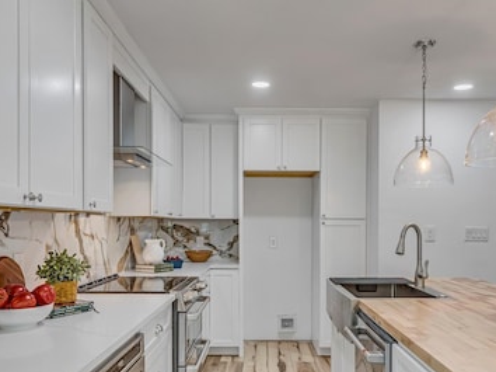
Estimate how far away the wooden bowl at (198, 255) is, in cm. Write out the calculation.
Edge pixels: (185, 254), (213, 254)
Physical size ≈ 28.9 cm
Size in the image = 213 - 185 = 28 px
Focal length ≈ 430 px
Distance from the camera = focal length · physical size / size in the image = 430 · 28.9 / 28 = 443.8 cm
